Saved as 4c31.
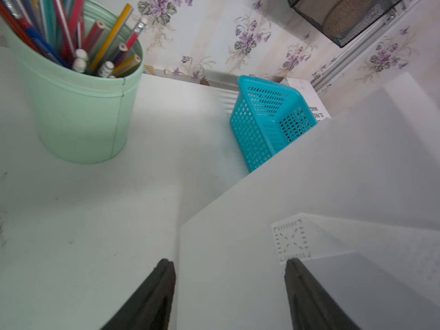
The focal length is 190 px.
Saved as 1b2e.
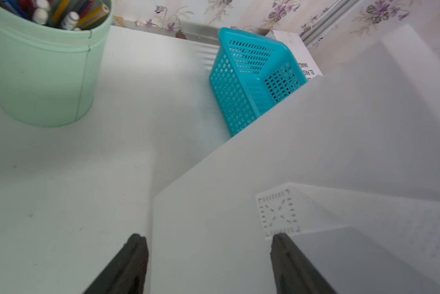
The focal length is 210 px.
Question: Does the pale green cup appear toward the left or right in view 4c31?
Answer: left

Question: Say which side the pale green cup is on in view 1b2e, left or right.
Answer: left

